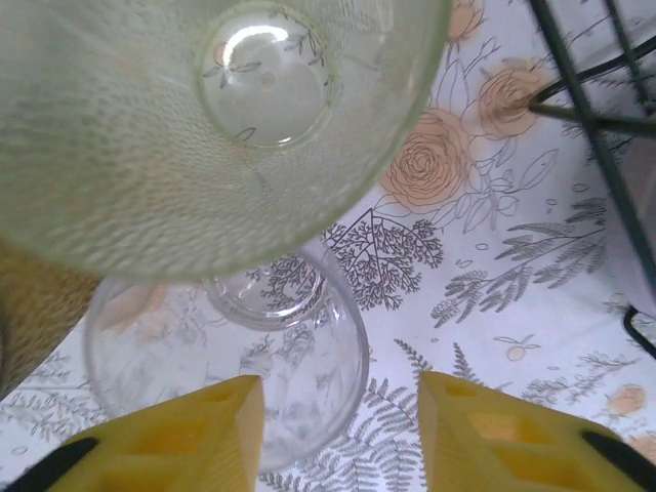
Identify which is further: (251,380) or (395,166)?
(395,166)

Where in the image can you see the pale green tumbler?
(206, 123)

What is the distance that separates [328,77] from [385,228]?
6.6 cm

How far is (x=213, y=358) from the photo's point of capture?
190mm

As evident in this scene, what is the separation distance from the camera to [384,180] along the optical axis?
0.551 feet

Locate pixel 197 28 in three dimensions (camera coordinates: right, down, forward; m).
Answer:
(-0.051, -0.082, 0.149)

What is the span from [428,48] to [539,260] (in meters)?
0.155

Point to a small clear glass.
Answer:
(237,359)

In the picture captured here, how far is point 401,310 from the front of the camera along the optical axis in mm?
184

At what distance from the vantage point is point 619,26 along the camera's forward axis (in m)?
0.152

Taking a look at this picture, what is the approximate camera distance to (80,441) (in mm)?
64

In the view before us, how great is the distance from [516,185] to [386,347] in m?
0.093

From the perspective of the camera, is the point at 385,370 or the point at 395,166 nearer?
the point at 395,166

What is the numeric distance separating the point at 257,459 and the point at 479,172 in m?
0.136

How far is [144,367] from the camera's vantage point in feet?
0.625

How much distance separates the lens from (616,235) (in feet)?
0.471

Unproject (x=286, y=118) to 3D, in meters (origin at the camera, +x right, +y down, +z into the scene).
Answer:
(-0.018, -0.051, 0.160)

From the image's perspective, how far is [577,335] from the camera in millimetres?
189

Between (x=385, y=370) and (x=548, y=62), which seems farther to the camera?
(x=385, y=370)
